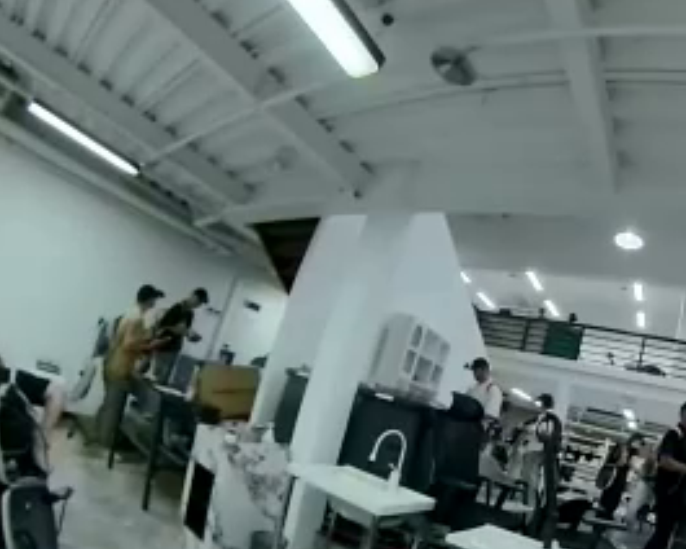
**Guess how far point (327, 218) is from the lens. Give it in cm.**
around 388 cm

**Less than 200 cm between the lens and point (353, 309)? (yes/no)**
no

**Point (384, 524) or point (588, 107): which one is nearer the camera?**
point (588, 107)

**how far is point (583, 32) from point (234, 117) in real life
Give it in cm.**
around 234 cm

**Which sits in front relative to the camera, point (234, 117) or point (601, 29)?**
point (601, 29)

